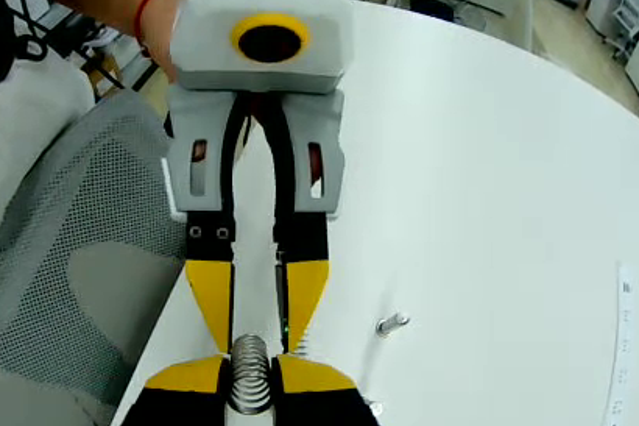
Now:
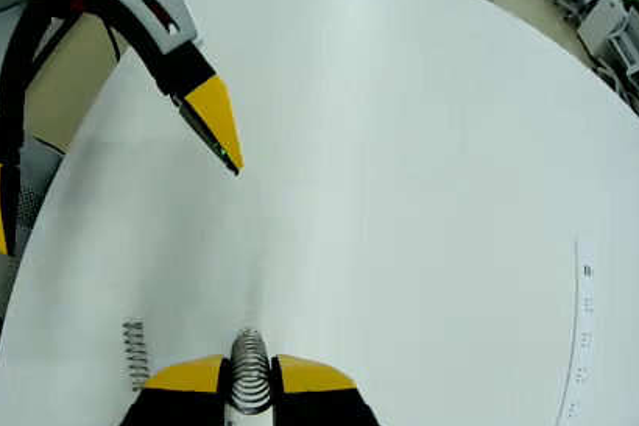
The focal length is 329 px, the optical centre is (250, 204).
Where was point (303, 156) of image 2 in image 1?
[417, 197]
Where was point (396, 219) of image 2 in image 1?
[482, 244]
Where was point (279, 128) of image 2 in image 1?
[399, 176]
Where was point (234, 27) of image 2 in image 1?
[354, 92]
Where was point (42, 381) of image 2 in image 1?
hidden
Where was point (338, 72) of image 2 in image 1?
[436, 133]
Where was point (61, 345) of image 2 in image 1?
hidden
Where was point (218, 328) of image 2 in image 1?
[361, 321]
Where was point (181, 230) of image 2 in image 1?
[332, 248]
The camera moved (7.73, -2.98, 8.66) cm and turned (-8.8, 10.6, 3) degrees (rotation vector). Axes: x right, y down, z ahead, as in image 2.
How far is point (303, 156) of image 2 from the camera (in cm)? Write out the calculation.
Same point in image 1: (417, 197)
Lens distortion: too large to triangulate
Estimated depth ≈ 27.9 cm
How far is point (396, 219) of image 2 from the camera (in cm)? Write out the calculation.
Same point in image 1: (482, 244)
Lens distortion: too large to triangulate
Estimated depth ≈ 25.9 cm
